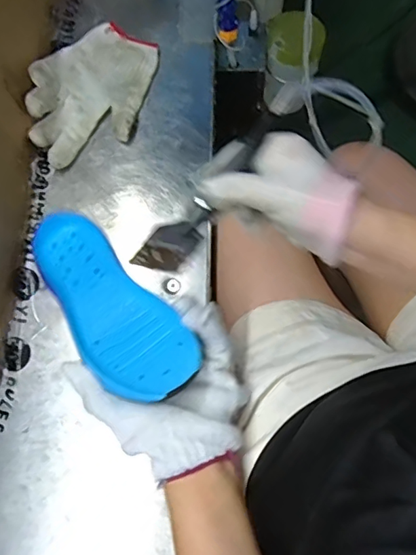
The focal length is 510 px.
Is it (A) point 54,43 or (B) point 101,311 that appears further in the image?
(A) point 54,43

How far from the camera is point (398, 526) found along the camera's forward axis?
0.250m

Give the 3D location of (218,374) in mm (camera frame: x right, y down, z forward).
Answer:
(9, 84, 440)

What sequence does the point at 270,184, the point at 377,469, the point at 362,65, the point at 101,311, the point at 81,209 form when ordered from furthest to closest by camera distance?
the point at 362,65, the point at 81,209, the point at 101,311, the point at 270,184, the point at 377,469

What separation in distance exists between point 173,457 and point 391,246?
22.7 cm

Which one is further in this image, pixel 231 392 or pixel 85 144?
pixel 85 144

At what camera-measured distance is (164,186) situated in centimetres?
57.1

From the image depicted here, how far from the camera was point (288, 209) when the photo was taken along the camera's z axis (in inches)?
13.80

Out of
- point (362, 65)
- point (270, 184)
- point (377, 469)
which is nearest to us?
point (377, 469)

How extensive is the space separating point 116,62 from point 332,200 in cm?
37.7

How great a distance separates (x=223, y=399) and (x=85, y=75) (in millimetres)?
405

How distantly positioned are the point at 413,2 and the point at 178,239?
1191 millimetres

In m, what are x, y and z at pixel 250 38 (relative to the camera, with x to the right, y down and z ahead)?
(0.057, -0.325, 0.685)

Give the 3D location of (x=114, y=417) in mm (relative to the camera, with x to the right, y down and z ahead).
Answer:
(-77, 114, 419)

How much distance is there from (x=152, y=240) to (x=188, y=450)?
16.6cm

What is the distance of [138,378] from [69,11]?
1.536 feet

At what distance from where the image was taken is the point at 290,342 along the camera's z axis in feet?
1.604

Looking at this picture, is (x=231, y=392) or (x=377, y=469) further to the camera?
(x=231, y=392)

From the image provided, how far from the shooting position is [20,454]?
493 mm

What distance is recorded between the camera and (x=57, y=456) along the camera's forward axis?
0.493m

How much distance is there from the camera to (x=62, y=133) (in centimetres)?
56.7

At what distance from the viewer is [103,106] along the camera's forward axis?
578mm

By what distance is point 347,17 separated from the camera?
1.212 metres
